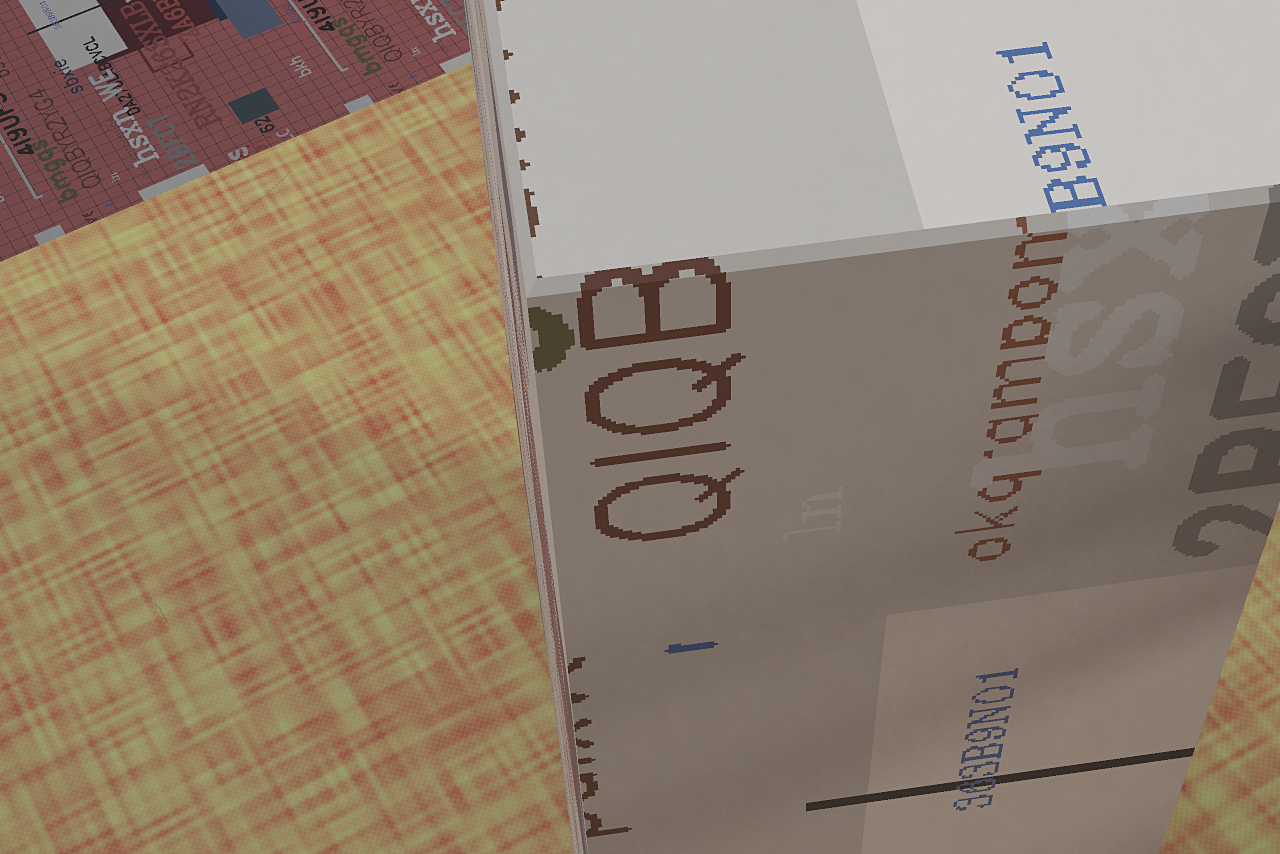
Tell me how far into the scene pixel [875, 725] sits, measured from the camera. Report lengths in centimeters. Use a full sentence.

Along the camera's viewing axis, pixel [875, 725] is 18.8 cm out.

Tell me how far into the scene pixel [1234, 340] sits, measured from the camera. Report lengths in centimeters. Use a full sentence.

Along the camera's viewing axis, pixel [1234, 340] is 15.2 cm out.

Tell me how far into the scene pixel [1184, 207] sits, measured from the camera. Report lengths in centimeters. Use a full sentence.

Along the camera's viewing axis, pixel [1184, 207] is 14.0 cm out.

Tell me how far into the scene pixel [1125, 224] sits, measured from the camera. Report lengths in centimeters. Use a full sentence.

Along the camera's viewing axis, pixel [1125, 224] is 14.0 cm out.

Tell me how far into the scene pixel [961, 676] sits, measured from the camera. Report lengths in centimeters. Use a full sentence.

Along the camera's viewing axis, pixel [961, 676] is 18.3 cm out.

